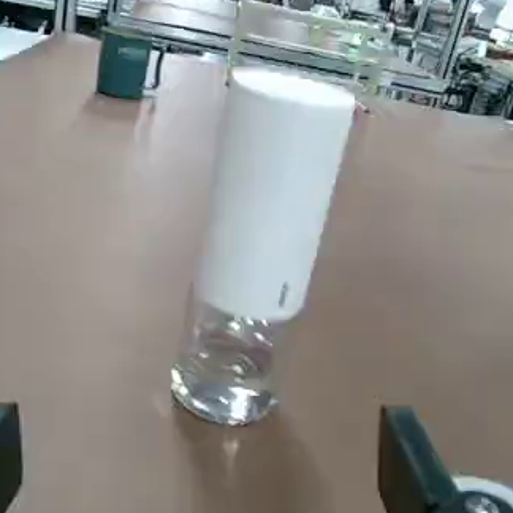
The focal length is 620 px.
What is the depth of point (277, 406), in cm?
35.6
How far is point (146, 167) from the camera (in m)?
0.696
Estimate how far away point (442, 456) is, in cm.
34.2
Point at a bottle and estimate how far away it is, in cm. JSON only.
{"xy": [285, 127], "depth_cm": 26.7}
